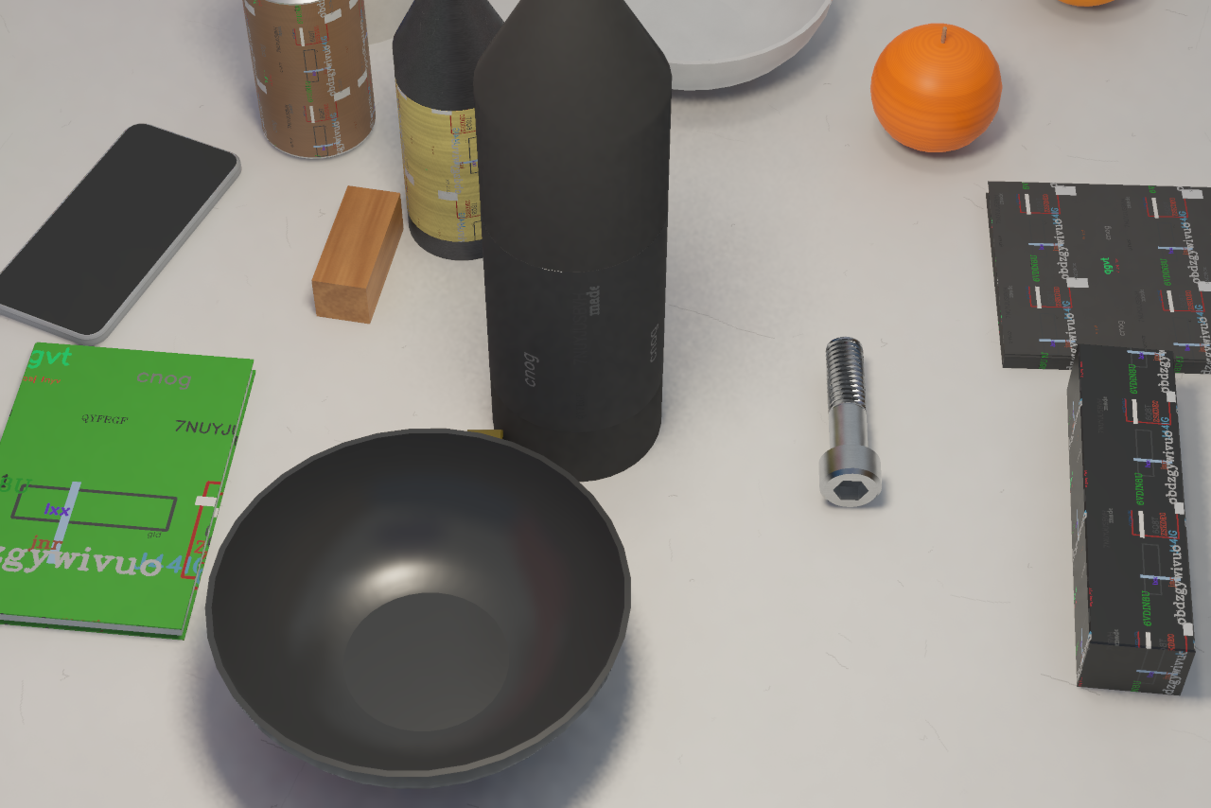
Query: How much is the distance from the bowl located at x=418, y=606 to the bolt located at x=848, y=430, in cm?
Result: 23
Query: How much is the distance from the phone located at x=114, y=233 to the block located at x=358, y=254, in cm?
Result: 14
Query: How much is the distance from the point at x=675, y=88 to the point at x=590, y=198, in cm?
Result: 33
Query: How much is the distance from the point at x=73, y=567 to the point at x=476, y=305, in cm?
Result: 26
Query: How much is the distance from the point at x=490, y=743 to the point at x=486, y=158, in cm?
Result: 27
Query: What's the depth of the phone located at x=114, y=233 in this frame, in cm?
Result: 126
